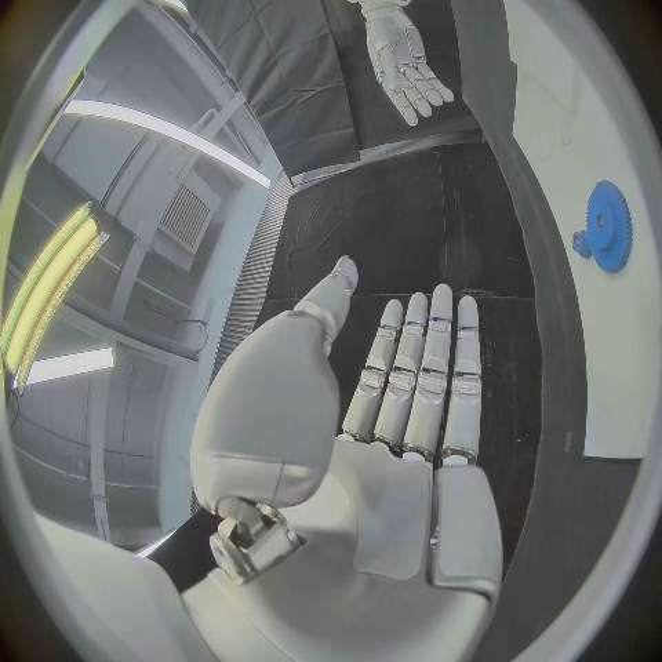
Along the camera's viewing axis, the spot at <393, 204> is 34.8 in out.
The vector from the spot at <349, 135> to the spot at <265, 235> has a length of 37.4 in.
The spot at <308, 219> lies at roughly 48.7 in from the camera.
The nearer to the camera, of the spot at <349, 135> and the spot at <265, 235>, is the spot at <349, 135>.
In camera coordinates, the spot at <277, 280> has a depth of 47.5 in.
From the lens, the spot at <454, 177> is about 28.6 in away.
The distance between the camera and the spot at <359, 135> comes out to 37.9 in.
